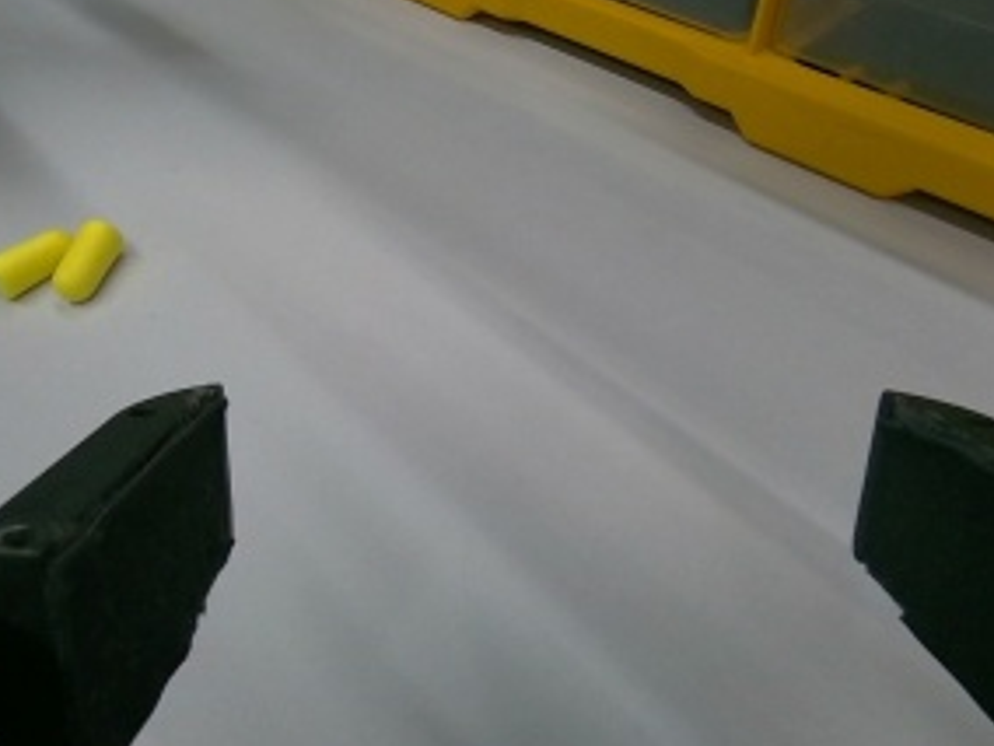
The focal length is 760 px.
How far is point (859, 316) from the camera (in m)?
0.20
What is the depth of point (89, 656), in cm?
6.1
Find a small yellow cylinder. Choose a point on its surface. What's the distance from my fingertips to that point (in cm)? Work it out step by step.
Where the fingertips would meet: at (528, 408), depth ≈ 11.2 cm
Small yellow cylinder: at (96, 250), depth ≈ 21.3 cm
Forward = object depth - fingertip depth = 21.3 - 11.2 = 10.1 cm
Right of the fingertips ≈ -11.3 cm
Down from the fingertips ≈ -3.8 cm
Total distance = sqrt(forward^2 + right^2 + down^2) = sqrt(10.1^2 + (-11.3)^2 + (-3.8)^2) = 15.6 cm
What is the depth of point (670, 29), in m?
0.27
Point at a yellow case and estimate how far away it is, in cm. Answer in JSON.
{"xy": [887, 145], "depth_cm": 22.5}
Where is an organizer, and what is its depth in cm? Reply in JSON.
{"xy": [978, 75], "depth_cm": 21.2}
